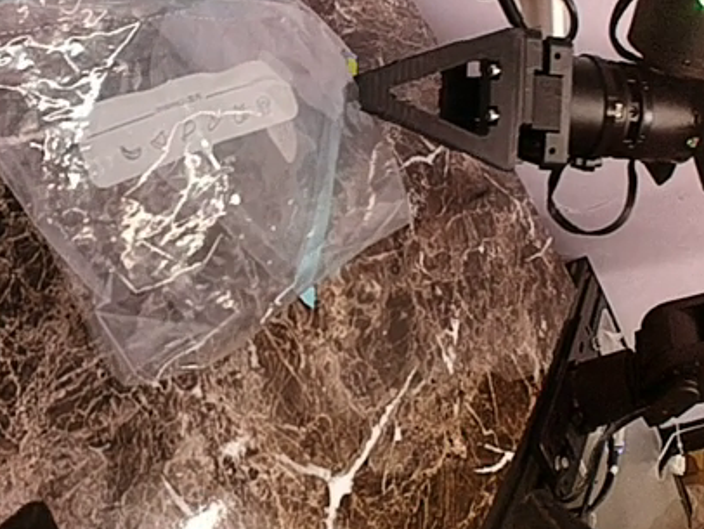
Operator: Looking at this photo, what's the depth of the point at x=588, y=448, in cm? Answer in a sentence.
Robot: It's roughly 49.8 cm from the lens.
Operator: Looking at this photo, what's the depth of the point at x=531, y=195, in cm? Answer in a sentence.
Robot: It's roughly 66.7 cm from the lens.
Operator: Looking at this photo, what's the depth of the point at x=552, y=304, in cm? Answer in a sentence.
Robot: It's roughly 56.1 cm from the lens.
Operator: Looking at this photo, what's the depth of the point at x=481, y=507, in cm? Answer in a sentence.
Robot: It's roughly 37.2 cm from the lens.
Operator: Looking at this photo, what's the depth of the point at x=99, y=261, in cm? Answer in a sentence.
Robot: It's roughly 21.4 cm from the lens.
